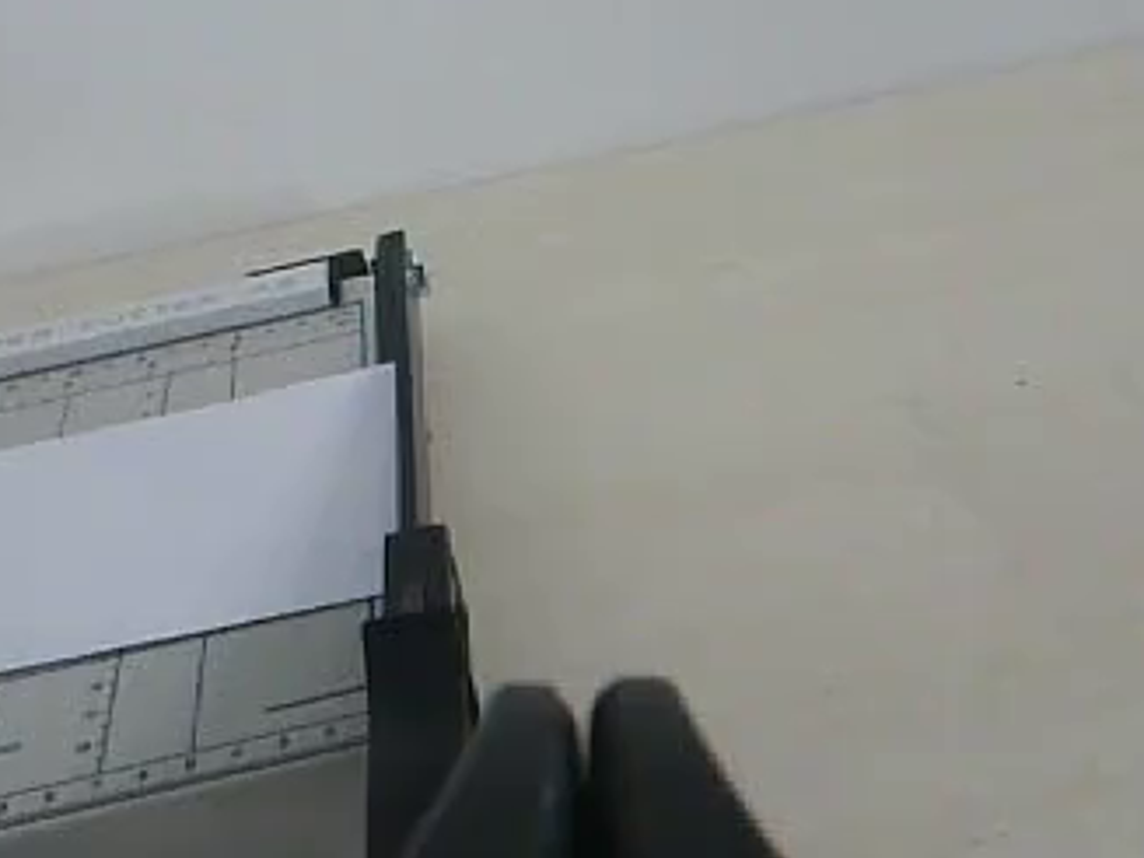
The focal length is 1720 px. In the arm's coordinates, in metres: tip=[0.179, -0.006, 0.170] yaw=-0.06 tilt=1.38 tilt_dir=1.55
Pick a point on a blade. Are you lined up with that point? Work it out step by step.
Blade: pixel (411, 625)
Where the gripper would land if lowered straight down: below the picture
Gap right in the picture ≈ -0.060 m
Gap up in the picture ≈ 0.180 m
Picture right, in the arm's axes = (cos(yaw), sin(yaw)) = (cos(-0.06), sin(-0.06)) = (0.998, -0.060)
Picture up, in the arm's axes = (-sin(yaw), cos(yaw)) = (0.060, 0.998)
Move = gap right × picture right + gap up × picture up = -0.060 × (0.998, -0.060) + 0.180 × (0.060, 0.998) = (-0.049, 0.183) m
Goal = tip + move = (0.179, -0.006) + (-0.049, 0.183) = (0.130, 0.177) m
Length of the move = √((-0.049)² + 0.183²) = 0.189 m
Lined up (within 0.02 m)? 0.189 ≥ 0.02, so no
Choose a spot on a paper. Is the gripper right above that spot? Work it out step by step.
Paper: pixel (106, 534)
Where the gripper would land if lowered straight down: below the picture
Gap right in the picture ≈ -0.157 m
Gap up in the picture ≈ 0.272 m
Picture right, in the arm's axes = (cos(yaw), sin(yaw)) = (cos(-0.06), sin(-0.06)) = (0.998, -0.060)
Picture up, in the arm's axes = (-sin(yaw), cos(yaw)) = (0.060, 0.998)
Move = gap right × picture right + gap up × picture up = -0.157 × (0.998, -0.060) + 0.272 × (0.060, 0.998) = (-0.140, 0.281) m
Goal = tip + move = (0.179, -0.006) + (-0.140, 0.281) = (0.039, 0.275) m
Length of the move = √((-0.140)² + 0.281²) = 0.314 m
Lined up (within 0.02 m)? 0.314 ≥ 0.02, so no
